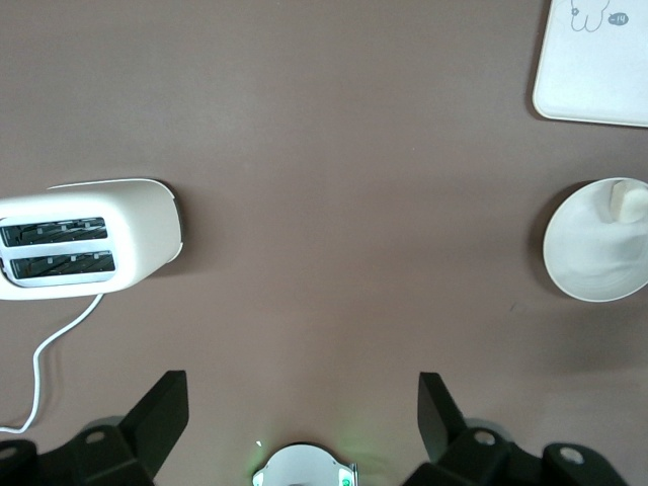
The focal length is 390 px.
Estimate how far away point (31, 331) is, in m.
0.67
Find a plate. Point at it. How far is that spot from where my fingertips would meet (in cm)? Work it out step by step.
Where the fingertips would meet: pixel (302, 395), depth ≈ 16.4 cm
Plate: pixel (594, 253), depth ≈ 63.4 cm
Forward = object depth − fingertip depth = 63.4 − 16.4 = 47.0 cm
Right of the fingertips ≈ 44.6 cm
Down from the fingertips ≈ -5.2 cm
Straight-line distance = √(forward² + right² + down²) = √(47.0² + 44.6² + (-5.2)²) = 65.0 cm
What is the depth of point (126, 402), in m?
0.71
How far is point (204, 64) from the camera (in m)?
0.57
